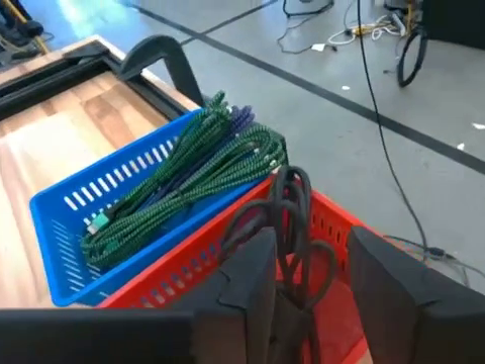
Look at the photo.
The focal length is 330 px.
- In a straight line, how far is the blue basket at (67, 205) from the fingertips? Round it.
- 23 centimeters from the fingertips.
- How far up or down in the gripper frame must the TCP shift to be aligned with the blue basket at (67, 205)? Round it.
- You'd move 5 centimeters down.
